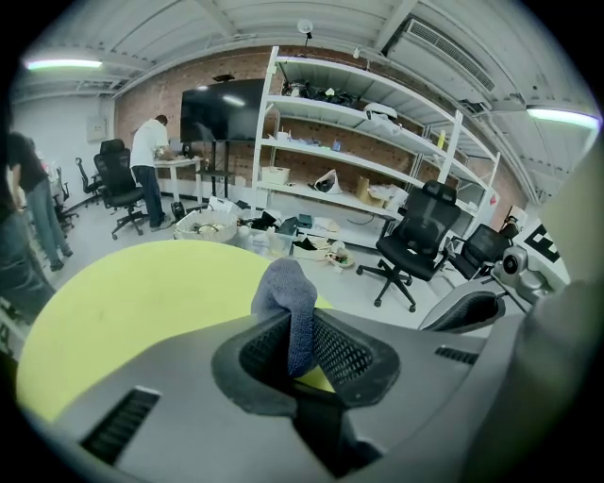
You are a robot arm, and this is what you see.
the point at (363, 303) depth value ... 4 feet
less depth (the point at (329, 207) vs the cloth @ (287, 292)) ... the cloth @ (287, 292)
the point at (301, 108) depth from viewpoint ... 4 feet
